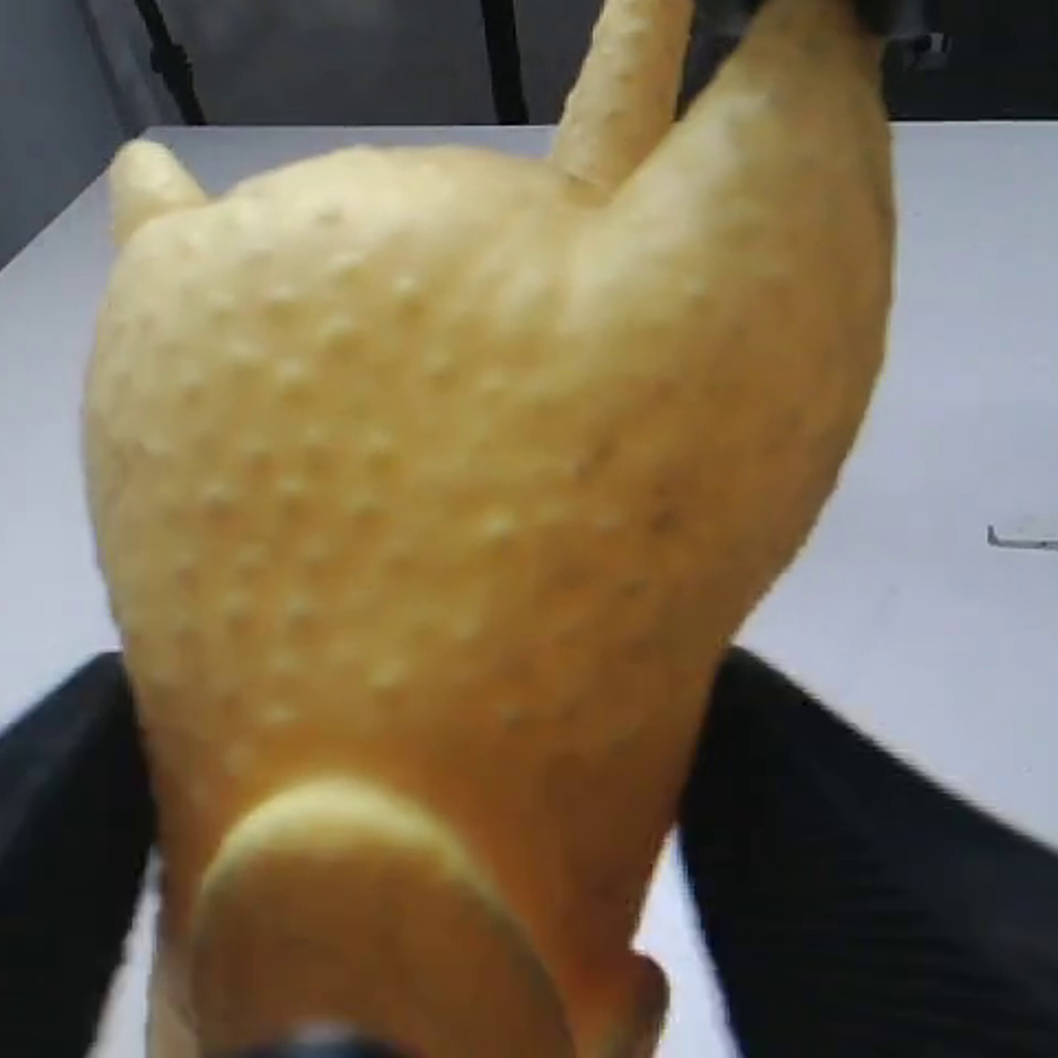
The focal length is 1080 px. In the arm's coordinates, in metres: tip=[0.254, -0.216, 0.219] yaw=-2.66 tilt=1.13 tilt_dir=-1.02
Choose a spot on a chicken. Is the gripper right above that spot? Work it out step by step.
Chicken: pixel (466, 435)
Spot straight below the gripper: (425, 769)
Gap right in the picture ≈ 0.010 m
Gap up in the picture ≈ 0.002 m
Picture right, in the arm's axes = (cos(yaw), sin(yaw)) = (cos(-2.66), sin(-2.66)) = (-0.886, -0.463)
Picture up, in the arm's axes = (-sin(yaw), cos(yaw)) = (0.463, -0.886)
Move = gap right · picture right + gap up · picture up = 0.010 · (-0.886, -0.463) + 0.002 · (0.463, -0.886) = (-0.008, -0.006) m
Goal = tip + move = (0.254, -0.216) + (-0.008, -0.006) = (0.246, -0.222) m
Length of the move = √((-0.008)² + (-0.006)²) = 0.010 m
Lined up (within 0.02 m)? 0.010 < 0.02, so yes
